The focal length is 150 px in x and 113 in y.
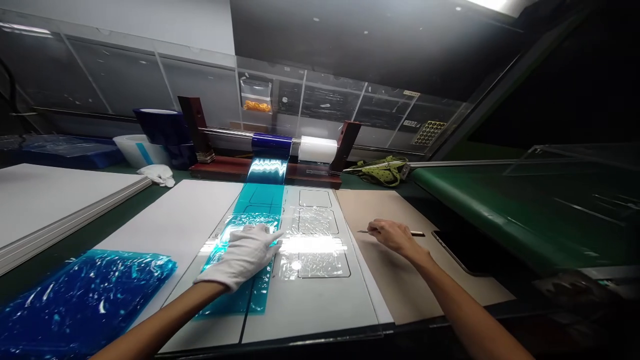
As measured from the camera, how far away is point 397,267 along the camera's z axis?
14.80 inches

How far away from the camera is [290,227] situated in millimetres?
424

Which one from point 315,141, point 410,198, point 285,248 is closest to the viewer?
point 285,248

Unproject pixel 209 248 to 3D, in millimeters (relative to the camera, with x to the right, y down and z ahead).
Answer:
(-237, 199, 340)

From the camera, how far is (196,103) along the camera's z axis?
46.6 cm

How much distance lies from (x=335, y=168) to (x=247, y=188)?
0.347 m

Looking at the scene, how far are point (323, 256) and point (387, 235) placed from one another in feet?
0.525

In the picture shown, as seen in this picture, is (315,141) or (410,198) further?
(410,198)

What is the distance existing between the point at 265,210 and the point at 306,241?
173mm

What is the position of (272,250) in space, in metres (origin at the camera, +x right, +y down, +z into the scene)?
(-0.092, 0.192, 0.320)

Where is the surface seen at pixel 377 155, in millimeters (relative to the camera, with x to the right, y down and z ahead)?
(327, -174, 850)

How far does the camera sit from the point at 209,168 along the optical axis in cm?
57.9

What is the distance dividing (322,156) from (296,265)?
431 millimetres

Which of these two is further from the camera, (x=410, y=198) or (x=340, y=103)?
(x=410, y=198)

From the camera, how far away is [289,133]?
0.675 metres

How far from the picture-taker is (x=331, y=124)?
72.4 cm

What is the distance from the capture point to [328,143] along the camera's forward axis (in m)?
0.561

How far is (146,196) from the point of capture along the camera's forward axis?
45.8cm

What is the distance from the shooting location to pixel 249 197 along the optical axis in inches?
20.29

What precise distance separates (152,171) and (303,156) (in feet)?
1.745

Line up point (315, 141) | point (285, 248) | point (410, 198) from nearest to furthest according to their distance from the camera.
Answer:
point (285, 248) → point (315, 141) → point (410, 198)

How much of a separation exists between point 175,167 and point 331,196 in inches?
25.45
